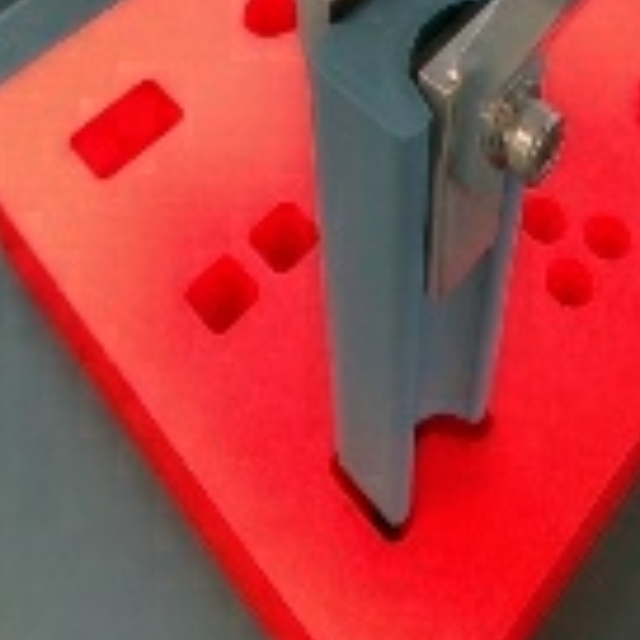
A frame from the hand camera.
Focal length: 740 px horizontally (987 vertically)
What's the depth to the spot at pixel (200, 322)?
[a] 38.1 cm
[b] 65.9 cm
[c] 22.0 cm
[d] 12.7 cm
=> c
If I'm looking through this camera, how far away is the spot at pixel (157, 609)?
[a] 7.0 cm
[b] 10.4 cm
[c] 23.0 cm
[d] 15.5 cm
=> c
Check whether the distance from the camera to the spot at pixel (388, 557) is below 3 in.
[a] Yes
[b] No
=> b
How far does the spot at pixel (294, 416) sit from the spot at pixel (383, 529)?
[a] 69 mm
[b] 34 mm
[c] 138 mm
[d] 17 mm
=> b
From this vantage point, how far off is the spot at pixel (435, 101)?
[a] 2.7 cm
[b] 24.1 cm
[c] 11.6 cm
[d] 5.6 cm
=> c
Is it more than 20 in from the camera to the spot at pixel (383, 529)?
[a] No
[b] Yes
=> a
